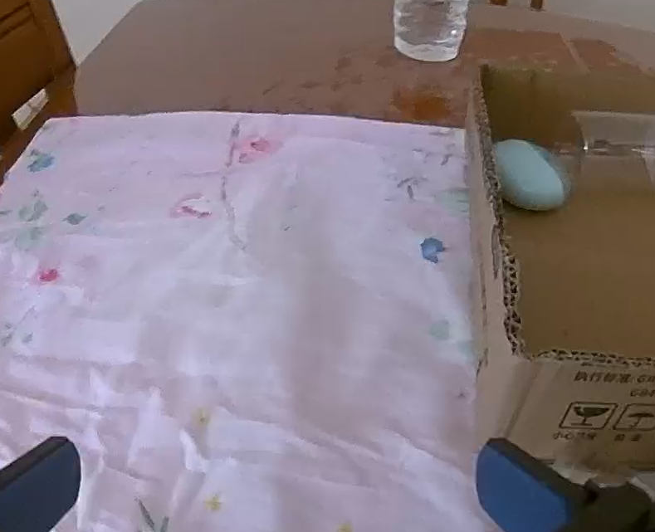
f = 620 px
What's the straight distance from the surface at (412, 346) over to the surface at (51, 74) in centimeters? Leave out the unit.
45.5
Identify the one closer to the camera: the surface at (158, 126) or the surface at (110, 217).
surface at (110, 217)
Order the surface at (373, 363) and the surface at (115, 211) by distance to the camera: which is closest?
surface at (373, 363)
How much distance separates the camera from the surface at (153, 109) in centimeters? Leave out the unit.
47.2
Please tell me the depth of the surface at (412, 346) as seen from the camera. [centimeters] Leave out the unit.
29.9
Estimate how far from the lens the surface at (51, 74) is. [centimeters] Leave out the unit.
54.3
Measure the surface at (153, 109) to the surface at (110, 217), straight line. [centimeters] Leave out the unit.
14.3
